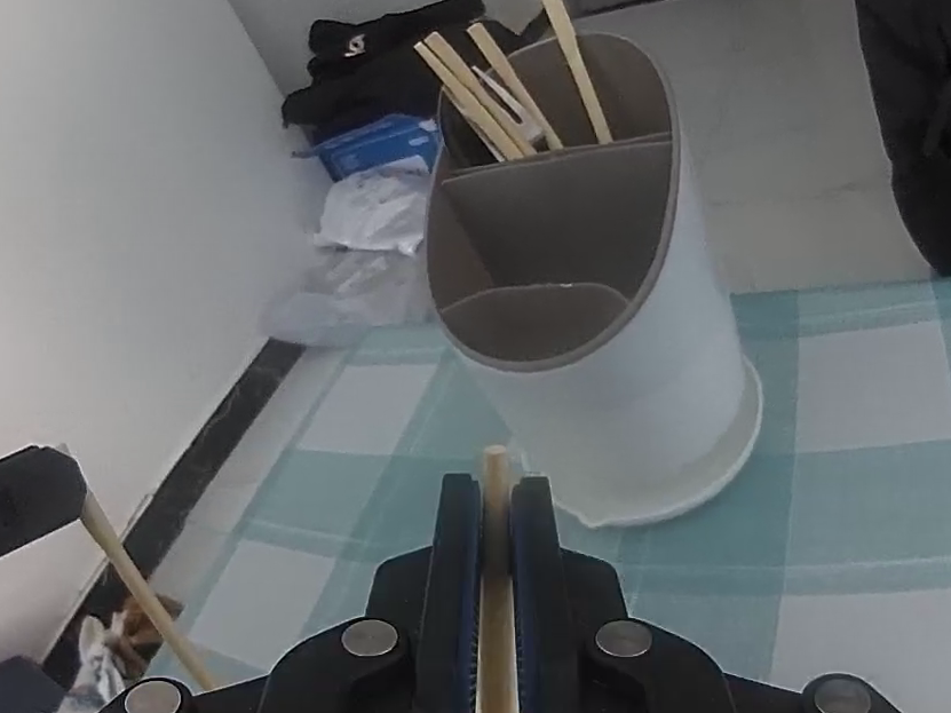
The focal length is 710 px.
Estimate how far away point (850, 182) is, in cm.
110.5
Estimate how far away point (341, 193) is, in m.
1.392
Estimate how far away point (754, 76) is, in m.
1.580
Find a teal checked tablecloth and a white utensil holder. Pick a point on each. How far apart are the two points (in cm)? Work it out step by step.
Teal checked tablecloth: pixel (914, 470), depth ≈ 24.9 cm
White utensil holder: pixel (617, 367), depth ≈ 23.4 cm
Gap across the image ≈ 13.9 cm
Depth gap = 24.9 - 23.4 = 1.5 cm
Distance = √(gap across the image² + depth gap²) = √(13.9² + 1.5²) = 14.0 cm
